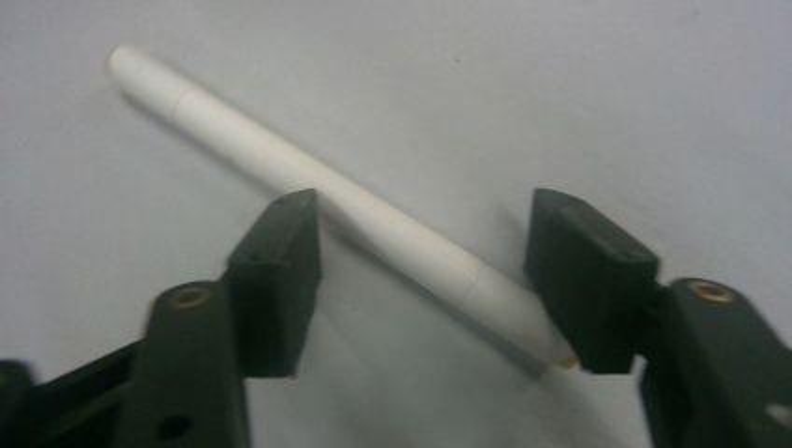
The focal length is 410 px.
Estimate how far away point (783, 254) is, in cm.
11.0
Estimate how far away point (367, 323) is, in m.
0.103
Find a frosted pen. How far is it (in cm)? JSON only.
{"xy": [477, 290], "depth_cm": 9.8}
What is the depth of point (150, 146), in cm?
11.6
